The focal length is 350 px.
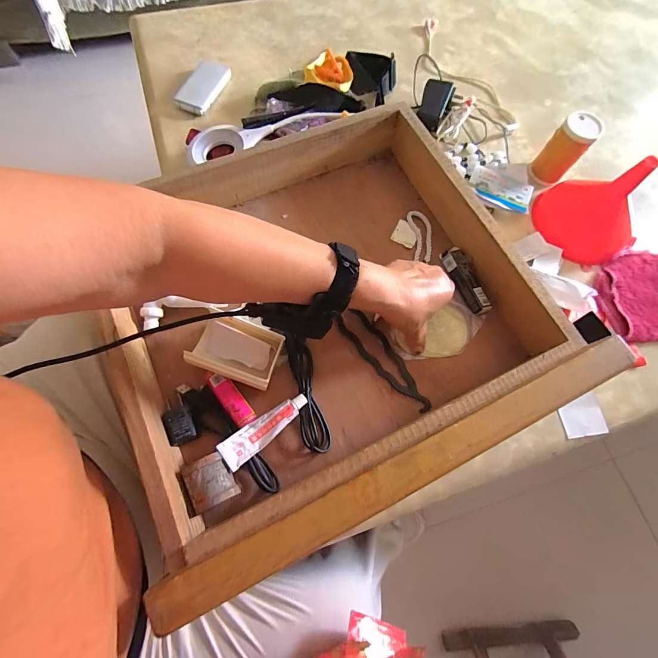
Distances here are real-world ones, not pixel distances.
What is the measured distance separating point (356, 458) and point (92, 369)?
34.7 cm

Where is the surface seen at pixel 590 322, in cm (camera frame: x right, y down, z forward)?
(33.9, -0.9, 45.3)

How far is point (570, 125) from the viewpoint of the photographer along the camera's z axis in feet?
1.575

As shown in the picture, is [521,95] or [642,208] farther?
[521,95]

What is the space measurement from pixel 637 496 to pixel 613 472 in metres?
0.072

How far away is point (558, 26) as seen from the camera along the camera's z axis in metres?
0.706

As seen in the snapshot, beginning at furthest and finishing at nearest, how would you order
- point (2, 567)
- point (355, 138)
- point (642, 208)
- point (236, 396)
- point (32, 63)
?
1. point (32, 63)
2. point (642, 208)
3. point (355, 138)
4. point (236, 396)
5. point (2, 567)

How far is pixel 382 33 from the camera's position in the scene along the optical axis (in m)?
0.654

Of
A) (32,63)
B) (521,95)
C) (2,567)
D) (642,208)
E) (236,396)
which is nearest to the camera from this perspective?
(2,567)

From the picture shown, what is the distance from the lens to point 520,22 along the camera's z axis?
2.307 feet

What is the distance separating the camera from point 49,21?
43.44 inches

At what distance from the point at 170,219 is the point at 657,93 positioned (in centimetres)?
93.3

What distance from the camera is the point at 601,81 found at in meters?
0.648

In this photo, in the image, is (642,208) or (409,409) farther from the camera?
(642,208)

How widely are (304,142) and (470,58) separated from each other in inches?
17.42

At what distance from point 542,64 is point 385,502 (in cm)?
82.4

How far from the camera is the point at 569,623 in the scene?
2.676 ft

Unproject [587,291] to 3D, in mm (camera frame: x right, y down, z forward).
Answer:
(354, -51, 476)

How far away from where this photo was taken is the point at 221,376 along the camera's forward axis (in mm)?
376

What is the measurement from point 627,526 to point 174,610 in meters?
1.187

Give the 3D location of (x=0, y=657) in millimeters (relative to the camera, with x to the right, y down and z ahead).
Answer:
(-165, 165, 176)

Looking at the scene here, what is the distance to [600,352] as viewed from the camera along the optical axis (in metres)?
0.327

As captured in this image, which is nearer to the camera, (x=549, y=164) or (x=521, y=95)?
(x=549, y=164)
